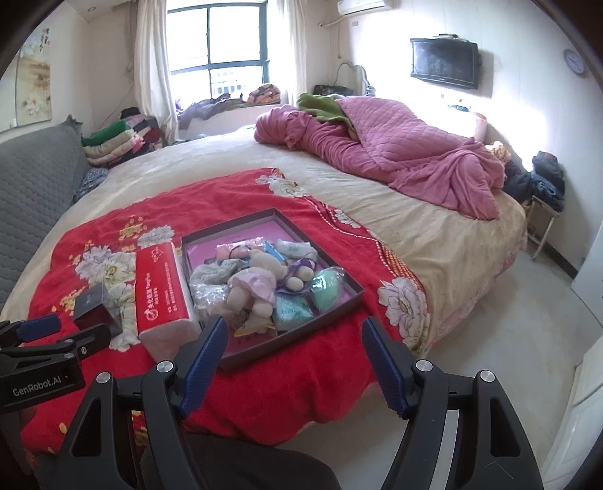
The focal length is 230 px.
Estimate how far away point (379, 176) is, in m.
0.74
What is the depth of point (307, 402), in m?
0.26
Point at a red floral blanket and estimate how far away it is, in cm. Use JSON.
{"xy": [302, 377], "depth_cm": 26.3}
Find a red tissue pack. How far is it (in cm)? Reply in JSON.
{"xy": [162, 287], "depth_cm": 27.2}
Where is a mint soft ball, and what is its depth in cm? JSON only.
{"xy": [326, 288], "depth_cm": 32.1}
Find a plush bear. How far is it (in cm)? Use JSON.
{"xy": [256, 281], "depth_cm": 27.5}
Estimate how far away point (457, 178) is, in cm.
61.2
